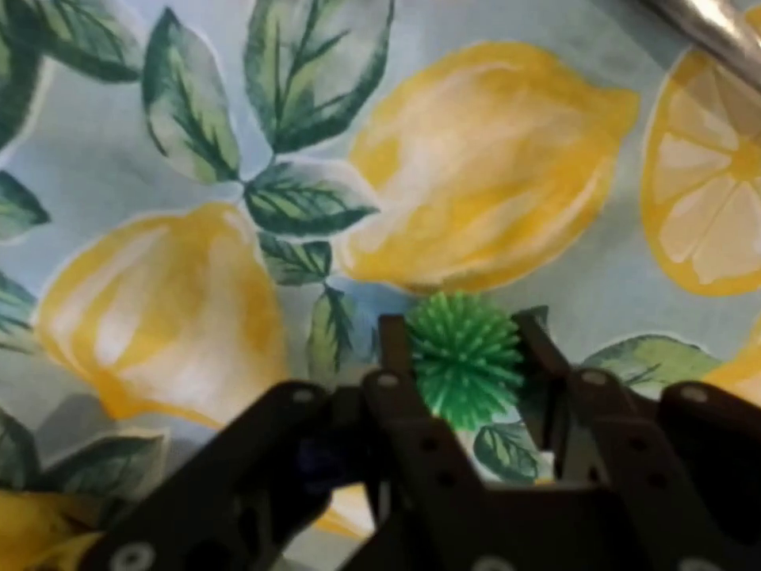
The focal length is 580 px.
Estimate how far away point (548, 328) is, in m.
0.18
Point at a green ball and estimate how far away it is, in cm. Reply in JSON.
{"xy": [464, 361], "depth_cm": 15.4}
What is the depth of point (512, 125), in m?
0.16
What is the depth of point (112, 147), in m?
0.15
